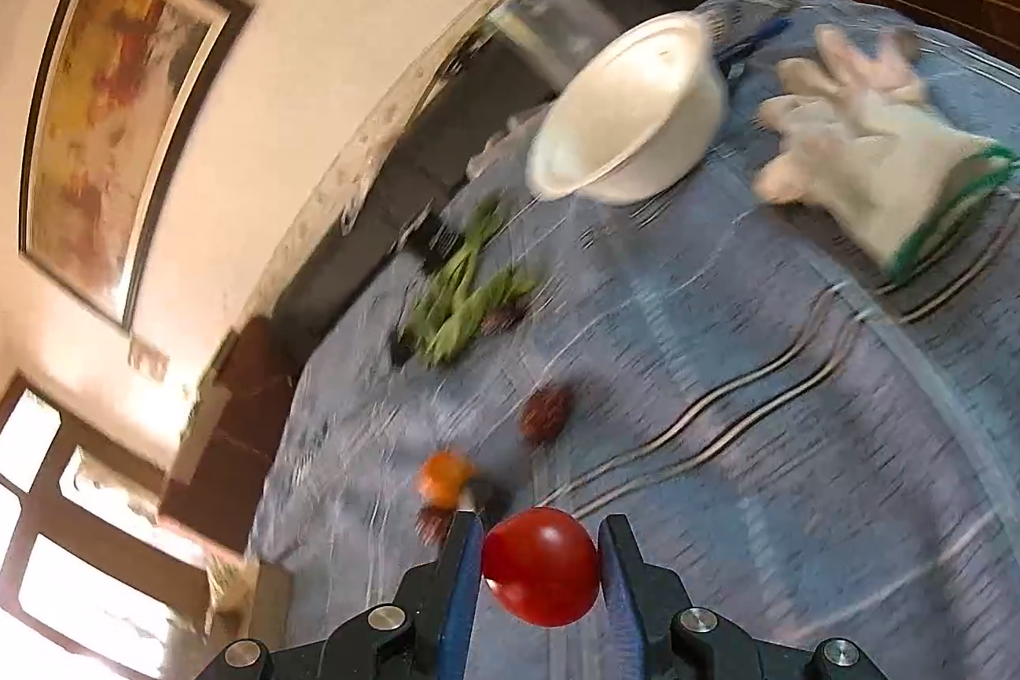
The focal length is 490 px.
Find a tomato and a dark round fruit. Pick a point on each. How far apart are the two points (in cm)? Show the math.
Tomato: pixel (540, 563), depth: about 10.8 cm
Dark round fruit: pixel (544, 413), depth: about 21.6 cm
Offset across the image: about 3.2 cm
Depth offset = 21.6 - 10.8 = 10.8 cm
Total distance = sqrt(offset across the image^2 + depth offset^2) = sqrt(3.2^2 + 10.8^2) = 11.3 cm
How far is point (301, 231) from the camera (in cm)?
159.2
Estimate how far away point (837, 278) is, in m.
0.139
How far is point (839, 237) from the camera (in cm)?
14.5
